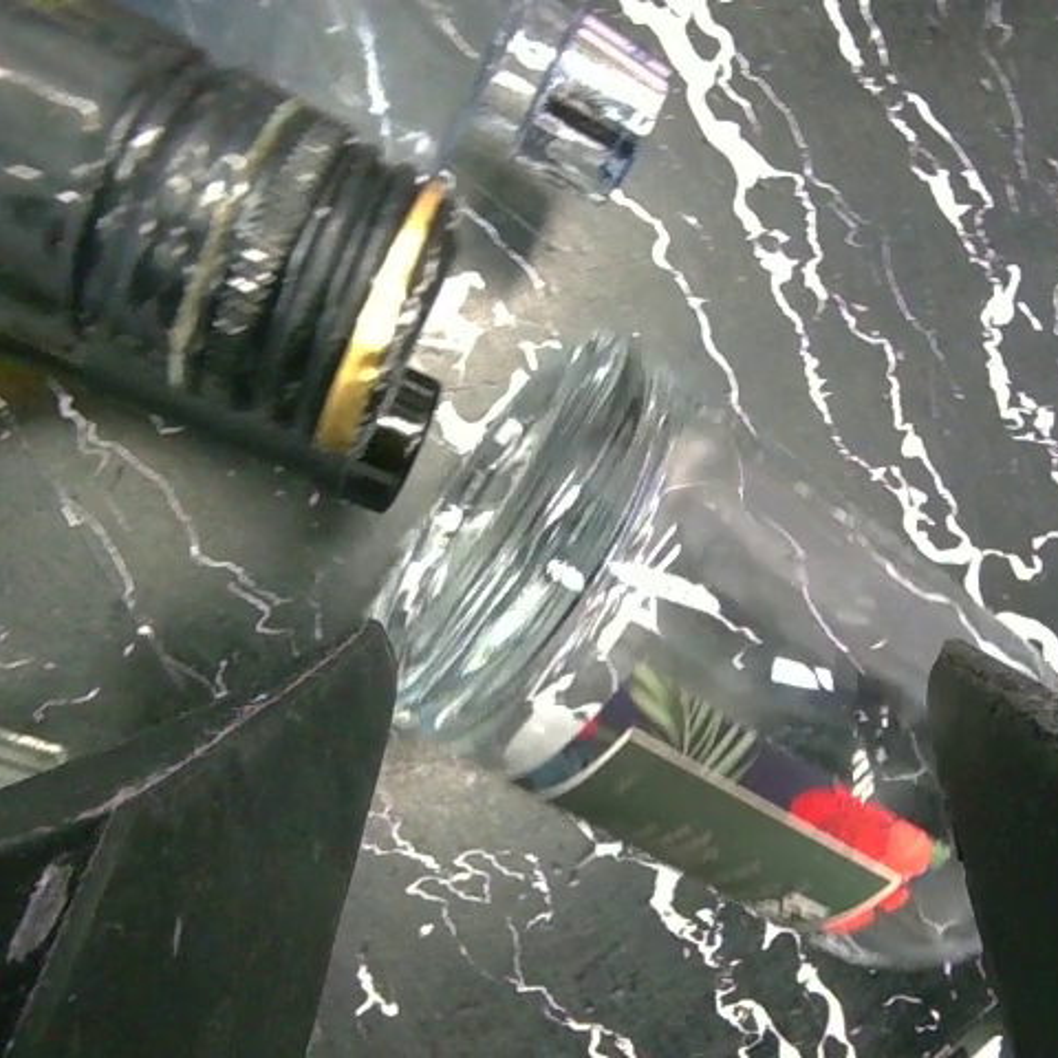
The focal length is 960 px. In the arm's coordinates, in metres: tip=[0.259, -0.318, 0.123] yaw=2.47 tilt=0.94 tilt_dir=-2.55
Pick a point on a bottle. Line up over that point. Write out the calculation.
Bottle: pixel (668, 715)
Where the gripper would land: (603, 637)
Error right in the image ≈ 0.012 m
Error up in the image ≈ -0.016 m
Image right, in the arm's axes = (cos(yaw), sin(yaw)) = (cos(2.47), sin(2.47)) = (-0.783, 0.622)
Image up, in the arm's axes = (-sin(yaw), cos(yaw)) = (-0.622, -0.783)
Move = error right * image right + error up * image up = 0.012 * (-0.783, 0.622) + (-0.016) * (-0.622, -0.783) = (0.001, 0.020) m
Target = tip + move = (0.259, -0.318) + (0.001, 0.020) = (0.260, -0.298) m
Distance to move = sqrt(0.001^2 + 0.020^2) = 0.02002 m
Lined up before the move (within 0.02 m)? 0.02002 >= 0.02, so no
